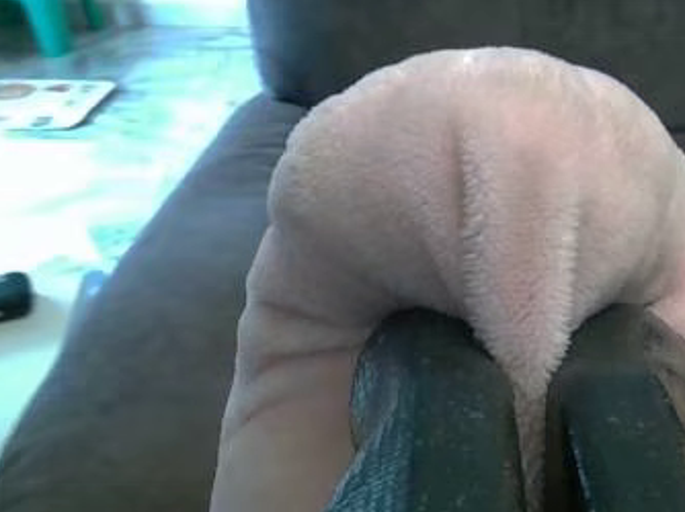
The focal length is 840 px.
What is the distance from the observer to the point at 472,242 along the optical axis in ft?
0.265

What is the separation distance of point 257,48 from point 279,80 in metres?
0.045

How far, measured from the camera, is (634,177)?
88mm

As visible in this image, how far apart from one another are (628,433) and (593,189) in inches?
1.13

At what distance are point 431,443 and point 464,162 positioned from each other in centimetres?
3.1

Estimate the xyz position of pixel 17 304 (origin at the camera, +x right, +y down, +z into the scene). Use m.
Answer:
(-0.362, 0.055, 0.985)

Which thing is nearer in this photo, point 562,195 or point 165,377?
point 562,195

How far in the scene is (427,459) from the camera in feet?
0.204

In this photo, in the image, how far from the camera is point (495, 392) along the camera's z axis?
71 mm

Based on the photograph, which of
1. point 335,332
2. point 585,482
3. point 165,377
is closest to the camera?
point 585,482

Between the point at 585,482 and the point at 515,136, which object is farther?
the point at 515,136

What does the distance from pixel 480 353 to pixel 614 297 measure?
2.1 centimetres

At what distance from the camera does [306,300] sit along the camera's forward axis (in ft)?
0.347

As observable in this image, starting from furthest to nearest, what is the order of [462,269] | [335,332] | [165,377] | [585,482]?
[165,377] > [335,332] > [462,269] > [585,482]

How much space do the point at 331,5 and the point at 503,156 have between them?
0.814 meters

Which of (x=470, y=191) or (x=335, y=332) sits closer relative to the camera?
(x=470, y=191)

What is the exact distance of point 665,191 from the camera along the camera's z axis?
94 mm

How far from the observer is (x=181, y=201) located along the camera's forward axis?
0.740 metres

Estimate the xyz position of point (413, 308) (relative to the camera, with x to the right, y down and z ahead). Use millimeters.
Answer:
(8, 6, 91)

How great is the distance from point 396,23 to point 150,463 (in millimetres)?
546

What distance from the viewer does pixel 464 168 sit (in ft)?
0.270

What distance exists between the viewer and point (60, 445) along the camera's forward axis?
479mm

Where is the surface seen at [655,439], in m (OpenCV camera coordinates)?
(0.025, 0.015, 0.063)
